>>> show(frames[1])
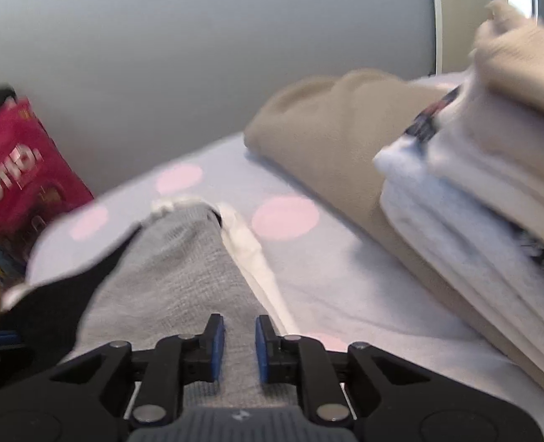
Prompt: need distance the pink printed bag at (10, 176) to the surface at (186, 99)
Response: Approx. 0.706 m

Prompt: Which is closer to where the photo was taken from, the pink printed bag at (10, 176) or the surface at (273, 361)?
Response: The surface at (273, 361)

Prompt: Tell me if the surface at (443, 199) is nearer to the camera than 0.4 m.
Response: Yes

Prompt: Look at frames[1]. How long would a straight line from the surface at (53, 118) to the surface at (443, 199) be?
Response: Approx. 1.217 m

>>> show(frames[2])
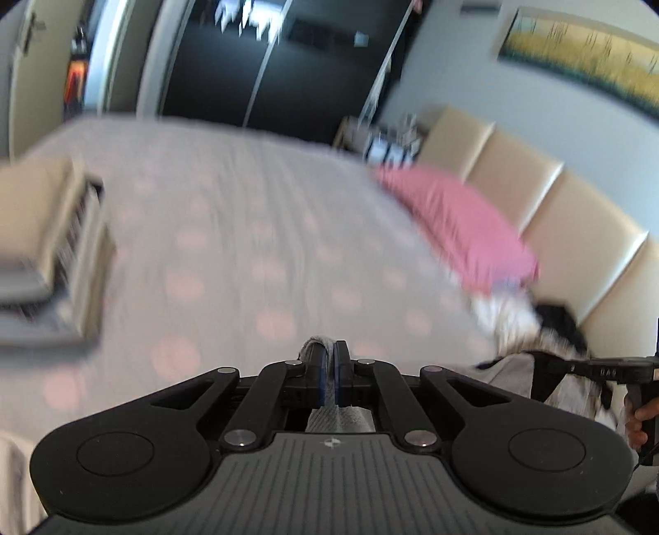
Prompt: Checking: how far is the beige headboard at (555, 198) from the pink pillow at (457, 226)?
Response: Approx. 0.484 m

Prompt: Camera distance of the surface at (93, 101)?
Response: Approx. 2.158 m

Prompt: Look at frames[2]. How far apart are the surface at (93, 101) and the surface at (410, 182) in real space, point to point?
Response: Approx. 3.389 m

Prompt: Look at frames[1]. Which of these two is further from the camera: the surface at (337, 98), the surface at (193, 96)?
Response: The surface at (193, 96)

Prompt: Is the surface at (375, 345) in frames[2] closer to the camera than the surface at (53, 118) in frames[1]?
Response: Yes

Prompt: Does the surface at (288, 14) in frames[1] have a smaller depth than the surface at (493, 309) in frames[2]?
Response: No

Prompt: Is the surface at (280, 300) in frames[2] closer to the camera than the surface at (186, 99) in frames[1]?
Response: Yes

